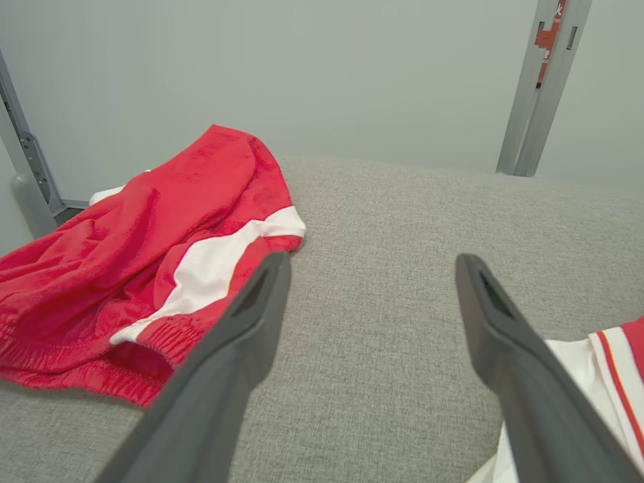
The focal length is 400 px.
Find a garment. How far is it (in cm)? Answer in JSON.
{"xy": [85, 313], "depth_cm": 22.5}
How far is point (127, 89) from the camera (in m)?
0.75
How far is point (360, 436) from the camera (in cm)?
19.0
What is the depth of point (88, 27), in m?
0.69
